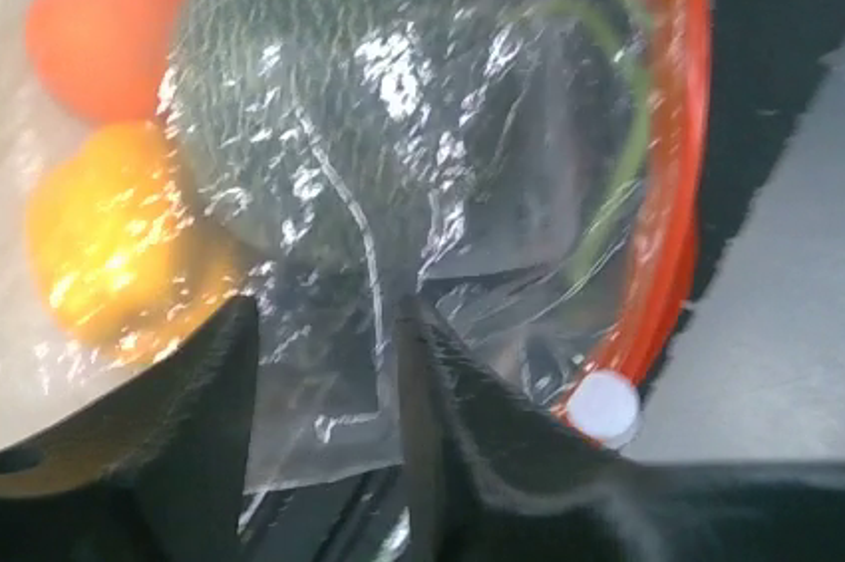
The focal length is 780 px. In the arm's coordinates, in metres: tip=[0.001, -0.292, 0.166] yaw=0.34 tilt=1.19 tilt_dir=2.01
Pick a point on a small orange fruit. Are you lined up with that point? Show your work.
Small orange fruit: at (102, 14)
Spot straight below the gripper: (445, 381)
Gap right in the picture ≈ -0.108 m
Gap up in the picture ≈ 0.125 m
Picture right, in the arm's axes = (cos(yaw), sin(yaw)) = (cos(0.34), sin(0.34)) = (0.943, 0.333)
Picture up, in the arm's axes = (-sin(yaw), cos(yaw)) = (-0.333, 0.943)
Move = gap right × picture right + gap up × picture up = -0.108 × (0.943, 0.333) + 0.125 × (-0.333, 0.943) = (-0.143, 0.082) m
Goal = tip + move = (0.001, -0.292) + (-0.143, 0.082) = (-0.142, -0.210) m
Distance to move = √((-0.143)² + 0.082²) = 0.165 m
Lined up (within 0.02 m)? 0.165 ≥ 0.02, so no
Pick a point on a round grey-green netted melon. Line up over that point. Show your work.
Round grey-green netted melon: at (340, 104)
Spot straight below the gripper: (445, 381)
Gap right in the picture ≈ -0.009 m
Gap up in the picture ≈ 0.062 m
Picture right, in the arm's axes = (cos(yaw), sin(yaw)) = (cos(0.34), sin(0.34)) = (0.943, 0.333)
Picture up, in the arm's axes = (-sin(yaw), cos(yaw)) = (-0.333, 0.943)
Move = gap right × picture right + gap up × picture up = -0.009 × (0.943, 0.333) + 0.062 × (-0.333, 0.943) = (-0.029, 0.055) m
Goal = tip + move = (0.001, -0.292) + (-0.029, 0.055) = (-0.028, -0.237) m
Distance to move = √((-0.029)² + 0.055²) = 0.062 m
Lined up to begin with (within 0.02 m)? 0.062 ≥ 0.02, so no
